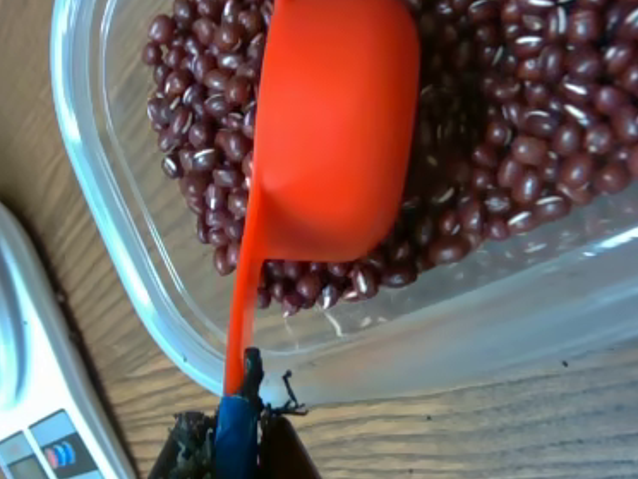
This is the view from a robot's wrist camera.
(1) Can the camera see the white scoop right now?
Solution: Nope.
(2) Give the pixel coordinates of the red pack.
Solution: I'd need a view that shows the red pack, and this one doesn't.
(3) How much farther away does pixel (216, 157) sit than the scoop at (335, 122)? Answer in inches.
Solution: Looks like 1.6 inches.
